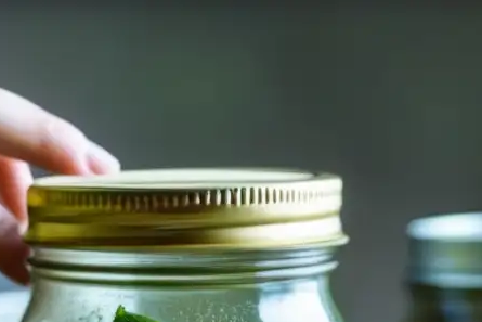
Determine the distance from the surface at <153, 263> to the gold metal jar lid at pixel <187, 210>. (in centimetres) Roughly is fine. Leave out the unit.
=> 2
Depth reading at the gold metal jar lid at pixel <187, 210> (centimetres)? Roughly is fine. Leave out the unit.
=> 66
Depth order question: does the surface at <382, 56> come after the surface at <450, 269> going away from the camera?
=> Yes.
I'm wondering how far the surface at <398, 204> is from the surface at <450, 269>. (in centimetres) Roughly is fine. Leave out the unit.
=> 27
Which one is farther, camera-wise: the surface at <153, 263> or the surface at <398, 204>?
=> surface at <398, 204>
